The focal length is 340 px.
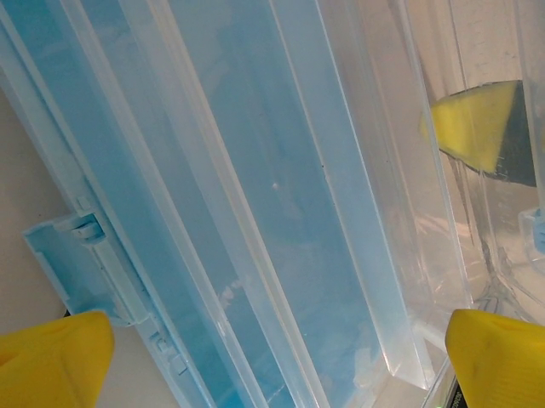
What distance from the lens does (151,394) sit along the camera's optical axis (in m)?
0.188

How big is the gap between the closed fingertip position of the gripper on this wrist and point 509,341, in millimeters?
54

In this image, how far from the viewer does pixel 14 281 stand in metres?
0.156

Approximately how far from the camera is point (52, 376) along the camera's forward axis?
0.071 meters

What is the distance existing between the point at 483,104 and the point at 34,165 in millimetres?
256

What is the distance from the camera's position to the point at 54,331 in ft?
0.259

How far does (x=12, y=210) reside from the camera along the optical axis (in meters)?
0.159

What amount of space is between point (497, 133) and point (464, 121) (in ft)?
0.088

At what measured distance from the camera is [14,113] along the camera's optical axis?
0.535ft

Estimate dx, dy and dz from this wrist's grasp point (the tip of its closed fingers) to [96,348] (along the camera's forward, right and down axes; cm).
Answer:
(-0.6, -4.8, 0.3)

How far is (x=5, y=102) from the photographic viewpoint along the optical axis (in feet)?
0.530

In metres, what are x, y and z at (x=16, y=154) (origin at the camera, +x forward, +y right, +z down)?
(0.162, -0.125, -0.024)

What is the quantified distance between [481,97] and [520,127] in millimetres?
37

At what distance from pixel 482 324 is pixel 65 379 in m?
0.098

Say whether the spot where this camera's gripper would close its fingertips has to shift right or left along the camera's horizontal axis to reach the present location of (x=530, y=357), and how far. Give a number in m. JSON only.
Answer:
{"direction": "right", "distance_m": 0.049}

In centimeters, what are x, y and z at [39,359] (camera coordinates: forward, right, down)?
(6.8, -4.8, 3.2)

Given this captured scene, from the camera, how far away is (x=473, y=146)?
0.216 meters

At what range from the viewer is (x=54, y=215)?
0.554 ft

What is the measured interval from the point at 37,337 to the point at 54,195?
0.382 ft

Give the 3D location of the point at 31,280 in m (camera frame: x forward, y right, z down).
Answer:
(0.160, -0.117, 0.037)

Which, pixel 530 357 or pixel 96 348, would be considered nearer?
pixel 530 357
